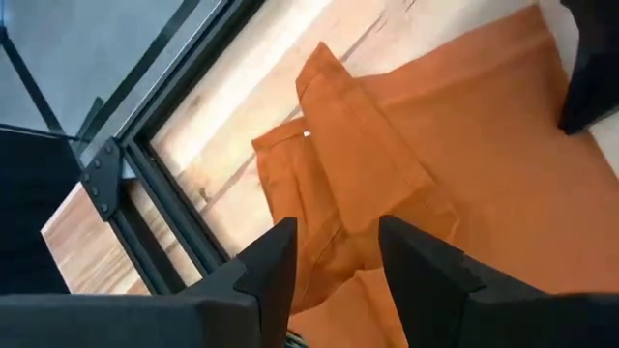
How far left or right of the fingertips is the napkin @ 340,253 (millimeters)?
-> 11 millimeters to the right
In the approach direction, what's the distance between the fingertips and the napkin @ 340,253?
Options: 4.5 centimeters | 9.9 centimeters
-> 9.9 centimeters
